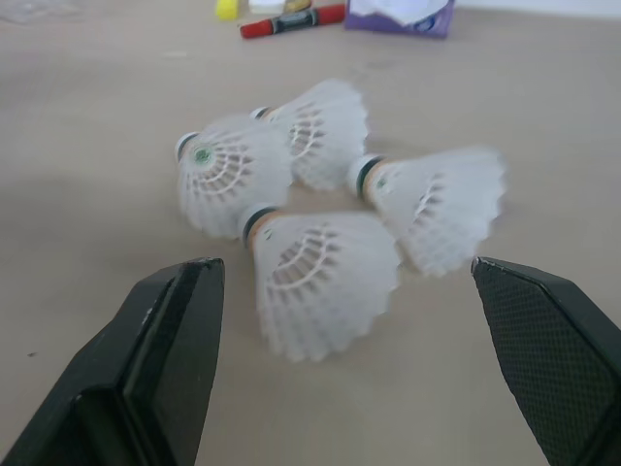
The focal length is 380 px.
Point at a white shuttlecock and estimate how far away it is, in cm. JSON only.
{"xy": [437, 201], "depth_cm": 17.5}
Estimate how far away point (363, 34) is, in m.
0.426
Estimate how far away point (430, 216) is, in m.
0.175
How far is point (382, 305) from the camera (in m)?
0.148
